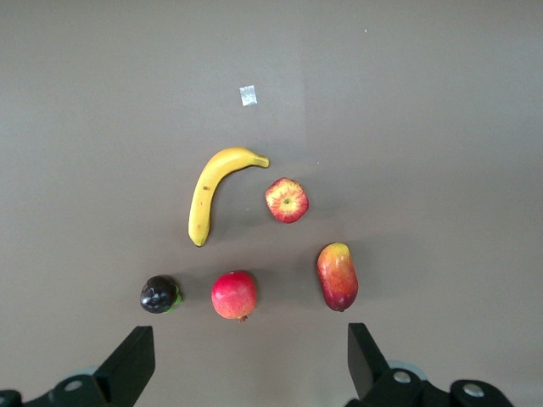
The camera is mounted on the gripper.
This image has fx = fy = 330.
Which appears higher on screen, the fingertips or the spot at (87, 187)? In the photo, the spot at (87, 187) appears higher than the fingertips.
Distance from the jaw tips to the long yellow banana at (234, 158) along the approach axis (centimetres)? To be level with the long yellow banana at (234, 158), the gripper must still advance 37.5cm.
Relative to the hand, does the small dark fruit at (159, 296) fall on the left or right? Relative to the gripper, the small dark fruit at (159, 296) is on the left.
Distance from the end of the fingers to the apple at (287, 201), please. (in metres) The apple at (287, 201) is located 0.358m from the end effector's fingertips.
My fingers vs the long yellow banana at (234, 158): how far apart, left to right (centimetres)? The lateral shift required before the jaws line up with the long yellow banana at (234, 158) is 5.4cm to the left.
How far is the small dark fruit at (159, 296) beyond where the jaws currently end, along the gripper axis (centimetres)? Along where the gripper points, the separation between its tips and the small dark fruit at (159, 296) is 37.3cm.
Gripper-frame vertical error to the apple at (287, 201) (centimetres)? The gripper's vertical error to the apple at (287, 201), expressed in its own frame, is 4.0cm up.
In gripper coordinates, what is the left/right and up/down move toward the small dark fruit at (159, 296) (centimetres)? The sideways and vertical offset from the gripper's axis to the small dark fruit at (159, 296) is 18.2cm to the left and 12.0cm down.
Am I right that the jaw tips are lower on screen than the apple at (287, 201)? Yes.
